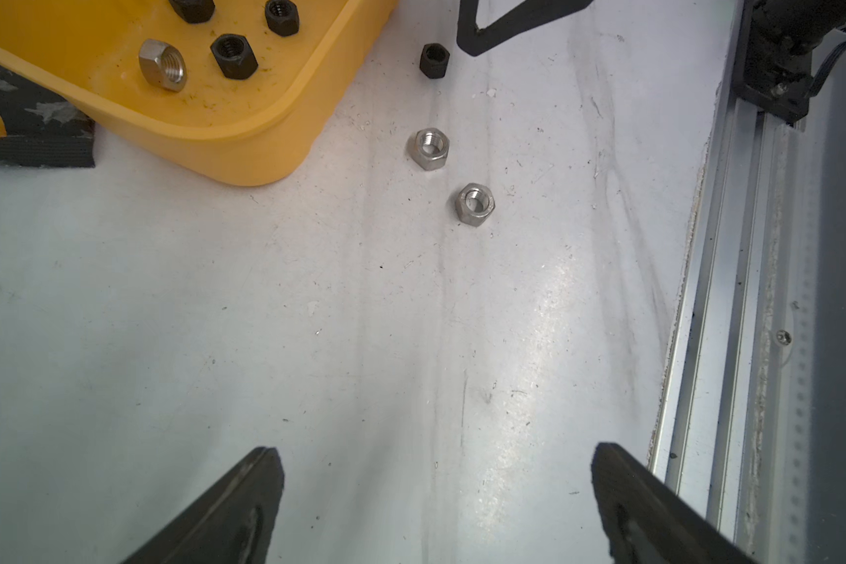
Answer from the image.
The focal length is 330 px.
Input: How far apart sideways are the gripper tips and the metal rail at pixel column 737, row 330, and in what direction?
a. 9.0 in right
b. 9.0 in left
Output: a
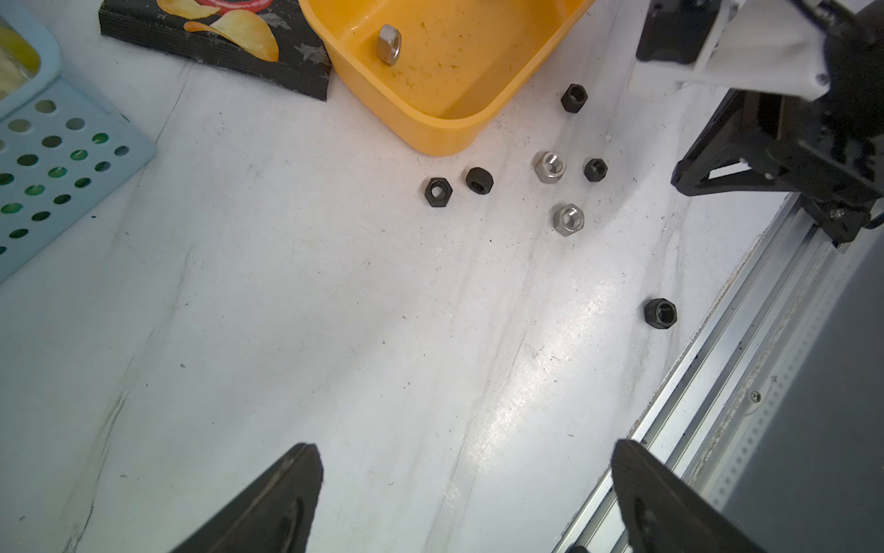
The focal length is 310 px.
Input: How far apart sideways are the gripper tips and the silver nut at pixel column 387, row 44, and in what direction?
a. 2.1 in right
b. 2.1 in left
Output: b
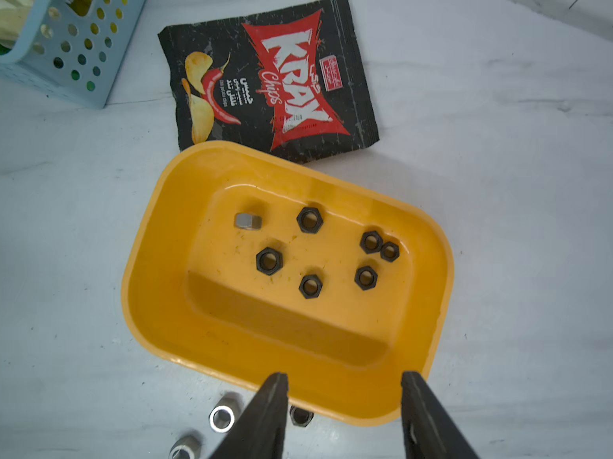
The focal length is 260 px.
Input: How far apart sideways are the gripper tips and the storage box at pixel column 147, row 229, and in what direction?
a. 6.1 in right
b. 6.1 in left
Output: b
